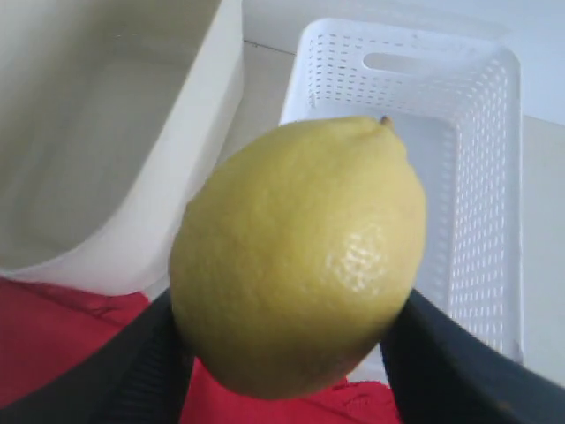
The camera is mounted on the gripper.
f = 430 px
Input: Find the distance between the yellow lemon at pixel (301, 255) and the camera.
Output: 8.3 cm
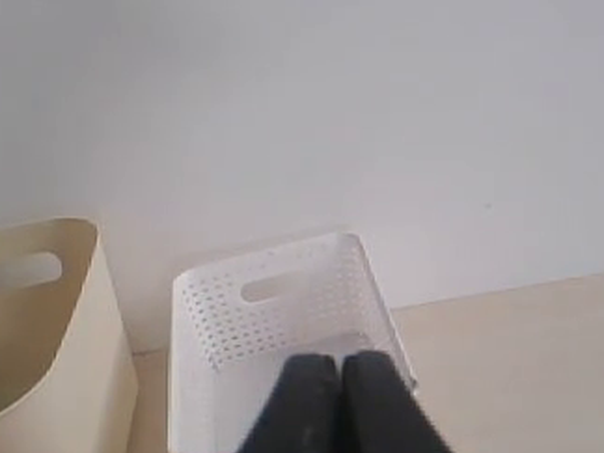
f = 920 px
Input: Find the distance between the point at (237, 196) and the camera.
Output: 70.1 cm
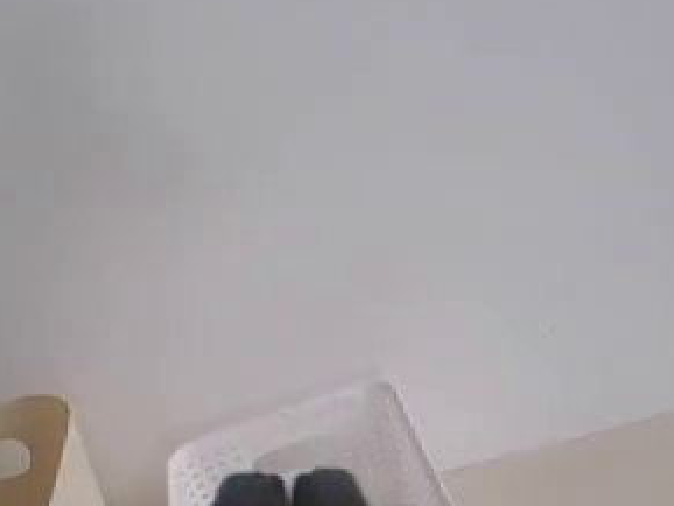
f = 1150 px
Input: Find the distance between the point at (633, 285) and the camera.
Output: 69.5 cm
